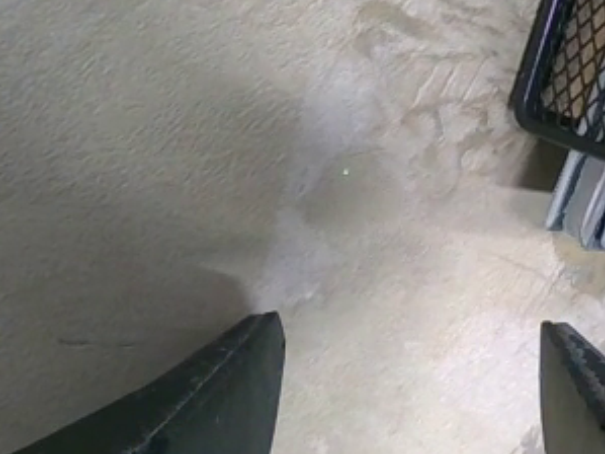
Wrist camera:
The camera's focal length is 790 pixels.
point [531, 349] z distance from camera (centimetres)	23
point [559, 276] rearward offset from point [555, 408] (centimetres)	11
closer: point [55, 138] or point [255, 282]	point [55, 138]
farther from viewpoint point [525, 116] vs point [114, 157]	point [525, 116]
